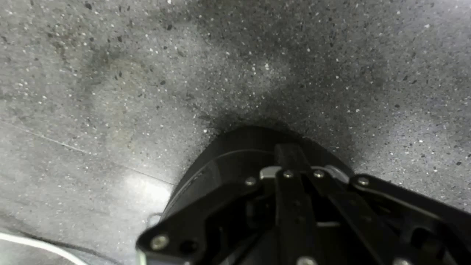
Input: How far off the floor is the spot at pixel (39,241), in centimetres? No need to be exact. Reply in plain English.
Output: It's 0 centimeters up.
